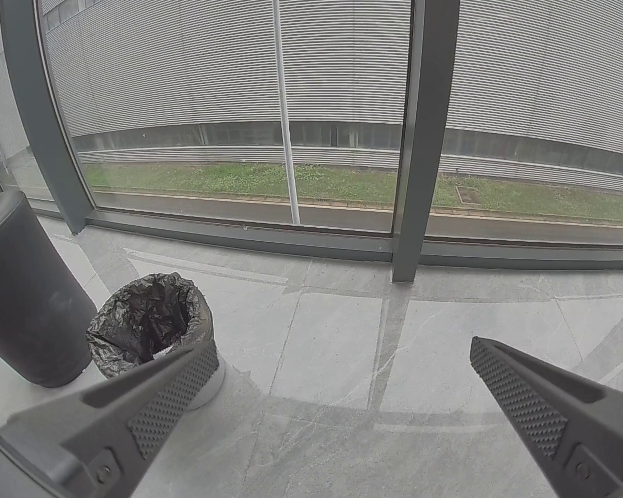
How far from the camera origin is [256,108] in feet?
2.24

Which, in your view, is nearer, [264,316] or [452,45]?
[452,45]

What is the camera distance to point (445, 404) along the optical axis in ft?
1.71

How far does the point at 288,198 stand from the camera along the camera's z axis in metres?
0.87

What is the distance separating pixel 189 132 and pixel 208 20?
34.9cm

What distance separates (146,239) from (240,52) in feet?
2.69

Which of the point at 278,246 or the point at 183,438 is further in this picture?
the point at 278,246

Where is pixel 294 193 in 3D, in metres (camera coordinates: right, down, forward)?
(-0.055, -0.174, 0.846)

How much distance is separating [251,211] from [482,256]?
78.8cm

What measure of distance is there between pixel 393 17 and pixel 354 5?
0.10m

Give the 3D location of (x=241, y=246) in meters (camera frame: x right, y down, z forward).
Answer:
(-0.246, -0.007, 0.952)

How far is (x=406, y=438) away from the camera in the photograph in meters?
0.48

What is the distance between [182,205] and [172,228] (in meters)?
0.10

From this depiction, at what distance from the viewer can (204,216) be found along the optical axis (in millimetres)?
1012

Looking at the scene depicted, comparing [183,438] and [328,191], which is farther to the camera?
[328,191]

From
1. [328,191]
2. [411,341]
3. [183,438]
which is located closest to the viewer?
[183,438]

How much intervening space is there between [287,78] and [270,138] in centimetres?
18.2

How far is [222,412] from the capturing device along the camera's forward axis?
0.56 m

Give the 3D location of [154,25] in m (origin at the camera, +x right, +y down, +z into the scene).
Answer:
(-0.480, -0.625, 0.565)

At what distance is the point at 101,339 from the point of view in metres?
0.44

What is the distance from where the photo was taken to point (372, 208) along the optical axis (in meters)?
0.82

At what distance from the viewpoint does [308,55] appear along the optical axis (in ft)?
1.85

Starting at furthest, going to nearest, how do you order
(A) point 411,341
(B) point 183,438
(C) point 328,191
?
1. (C) point 328,191
2. (A) point 411,341
3. (B) point 183,438
